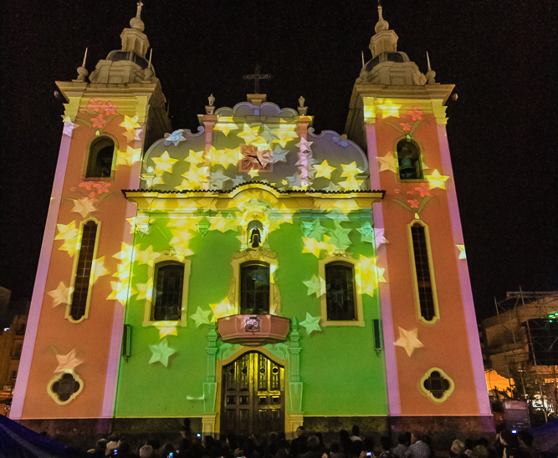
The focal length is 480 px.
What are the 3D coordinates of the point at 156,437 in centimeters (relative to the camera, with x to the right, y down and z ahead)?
(-353, 599, 1375)

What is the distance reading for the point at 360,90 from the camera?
17828 mm

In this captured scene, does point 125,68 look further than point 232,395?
Yes

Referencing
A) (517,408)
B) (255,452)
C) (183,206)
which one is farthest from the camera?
(517,408)

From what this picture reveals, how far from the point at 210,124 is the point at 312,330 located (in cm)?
832

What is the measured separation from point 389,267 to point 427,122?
596cm

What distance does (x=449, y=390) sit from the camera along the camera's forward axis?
46.6 ft

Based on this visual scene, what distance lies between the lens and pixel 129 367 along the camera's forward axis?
14.5 meters

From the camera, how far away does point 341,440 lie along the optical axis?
8.54 metres

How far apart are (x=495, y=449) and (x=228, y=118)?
1344cm

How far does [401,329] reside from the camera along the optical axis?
48.8 feet

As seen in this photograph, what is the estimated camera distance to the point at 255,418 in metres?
14.2

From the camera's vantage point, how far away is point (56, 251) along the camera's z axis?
51.7ft

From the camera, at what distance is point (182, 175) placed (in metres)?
17.1

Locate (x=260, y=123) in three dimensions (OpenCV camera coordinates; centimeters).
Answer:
(-68, -392, 1773)

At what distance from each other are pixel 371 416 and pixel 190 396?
5.36 metres

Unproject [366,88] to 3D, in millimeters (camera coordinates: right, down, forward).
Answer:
(3270, -5247, 17828)

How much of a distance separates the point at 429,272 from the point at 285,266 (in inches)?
186

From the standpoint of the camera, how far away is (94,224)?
1623 cm

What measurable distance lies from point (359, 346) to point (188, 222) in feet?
22.7

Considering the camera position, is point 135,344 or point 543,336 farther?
point 543,336

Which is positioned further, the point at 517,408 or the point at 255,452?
the point at 517,408

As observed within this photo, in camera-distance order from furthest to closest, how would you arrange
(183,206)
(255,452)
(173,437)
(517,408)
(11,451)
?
(517,408) > (183,206) > (173,437) > (255,452) > (11,451)
